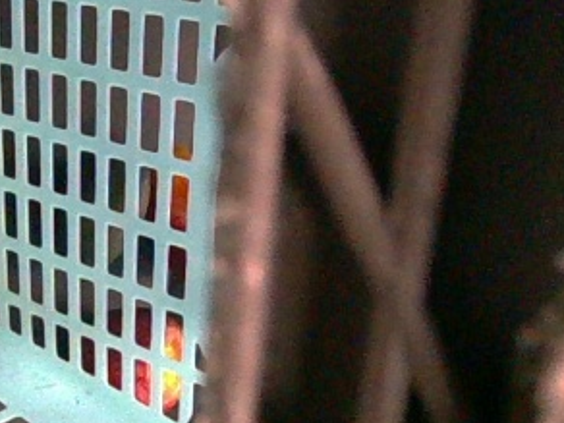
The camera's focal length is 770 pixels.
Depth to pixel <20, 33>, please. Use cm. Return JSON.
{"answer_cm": 29.3}
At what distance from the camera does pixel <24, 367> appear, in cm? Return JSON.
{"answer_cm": 34.2}
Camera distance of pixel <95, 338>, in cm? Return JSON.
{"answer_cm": 31.6}
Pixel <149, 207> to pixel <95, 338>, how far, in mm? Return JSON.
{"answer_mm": 71}
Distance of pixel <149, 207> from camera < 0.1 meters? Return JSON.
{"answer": false}
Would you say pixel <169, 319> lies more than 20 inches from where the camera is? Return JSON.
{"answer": false}
